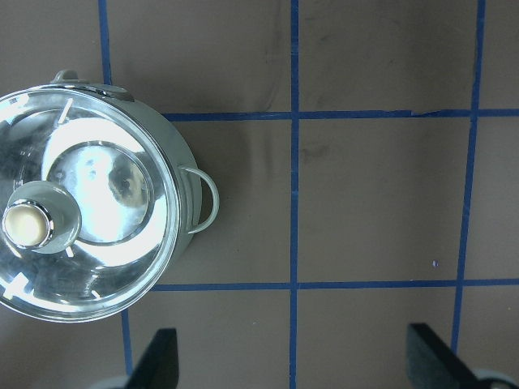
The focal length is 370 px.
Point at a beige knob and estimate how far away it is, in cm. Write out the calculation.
Position in the image: (26, 223)
Edges: (23, 203), (30, 247)
Apparent span = √((30 − 23)² + (247 − 203)²) = 45 px
Actual span ≈ 3.9 cm
Distance from the camera = focal length × actual span ÷ apparent span = 370 × 3.9 ÷ 45 = 32.1 cm
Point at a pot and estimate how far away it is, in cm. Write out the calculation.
Position in the image: (101, 184)
Edges: (109, 85), (109, 315)
Apparent span = 315 − 85 = 230 px
Actual span ≈ 24.4 cm
Distance from the camera = focal length × actual span ÷ apparent span = 370 × 24.4 ÷ 230 = 39.3 cm
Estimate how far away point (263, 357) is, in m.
0.553
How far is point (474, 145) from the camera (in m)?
0.498
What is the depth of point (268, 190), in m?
0.508
